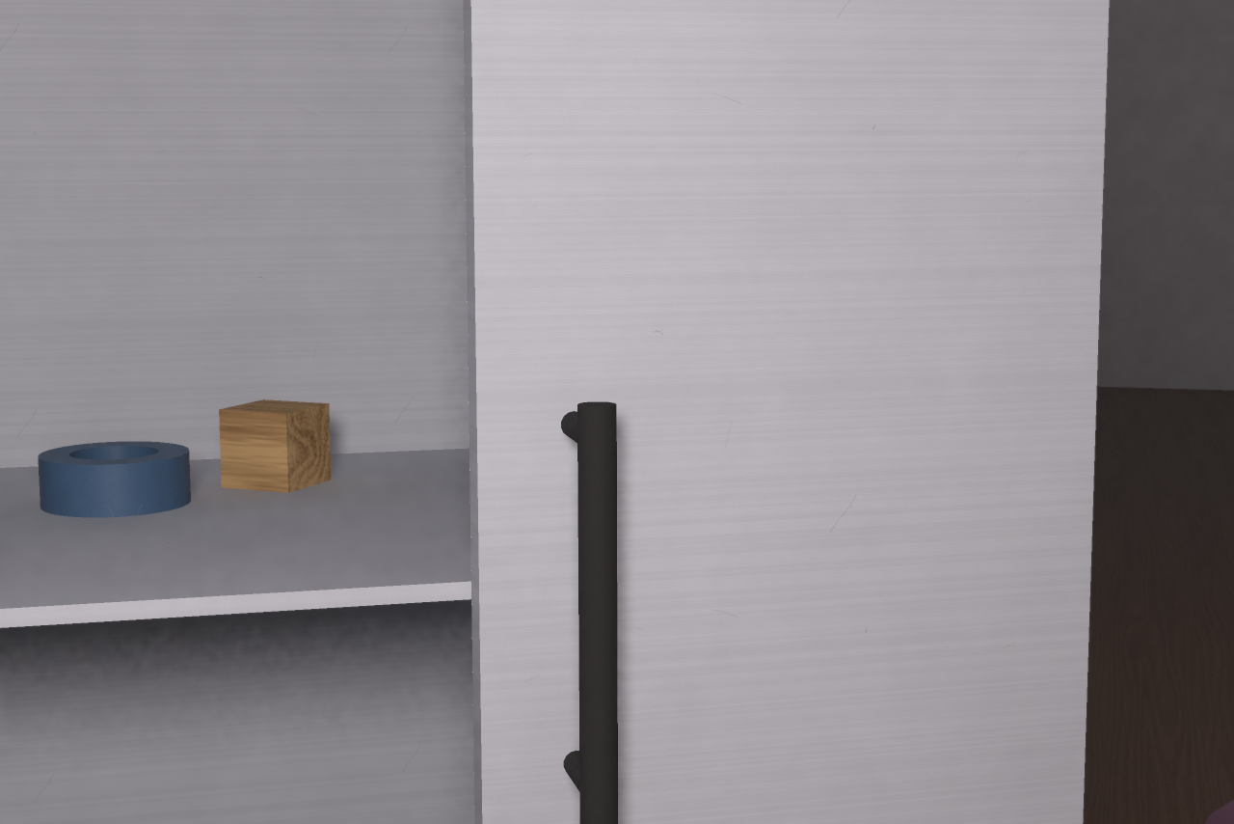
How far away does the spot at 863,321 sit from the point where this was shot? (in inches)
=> 23.0 inches
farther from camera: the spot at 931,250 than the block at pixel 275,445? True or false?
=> False
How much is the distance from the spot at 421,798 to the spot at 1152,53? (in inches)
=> 109.0 inches
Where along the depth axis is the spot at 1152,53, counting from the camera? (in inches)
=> 130.1 inches
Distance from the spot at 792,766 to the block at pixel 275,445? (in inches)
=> 9.7 inches
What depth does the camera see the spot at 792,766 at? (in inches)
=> 23.6 inches
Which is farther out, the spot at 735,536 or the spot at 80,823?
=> The spot at 80,823
